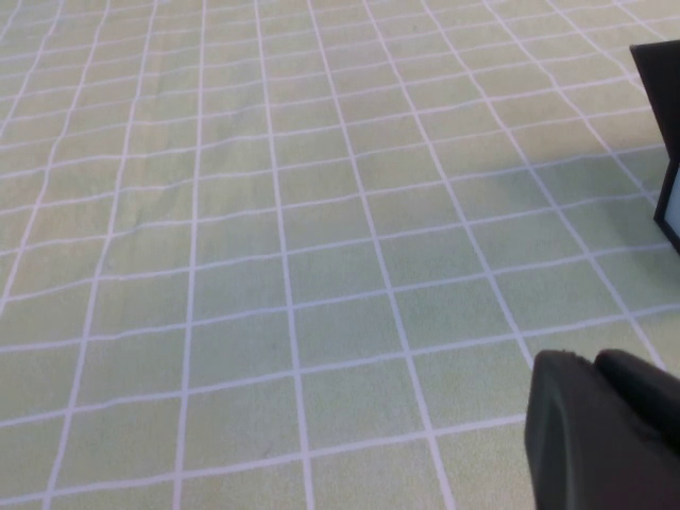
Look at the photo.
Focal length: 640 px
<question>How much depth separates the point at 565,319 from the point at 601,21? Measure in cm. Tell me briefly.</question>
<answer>It's 21.1 cm farther away.</answer>
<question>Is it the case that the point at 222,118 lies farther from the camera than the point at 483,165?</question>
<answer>yes</answer>
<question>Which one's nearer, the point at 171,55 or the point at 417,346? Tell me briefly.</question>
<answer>The point at 417,346, I think.</answer>
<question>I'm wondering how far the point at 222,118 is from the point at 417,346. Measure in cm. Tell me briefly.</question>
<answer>Straight line: 24.1 cm.</answer>
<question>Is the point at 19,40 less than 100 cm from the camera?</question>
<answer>yes</answer>
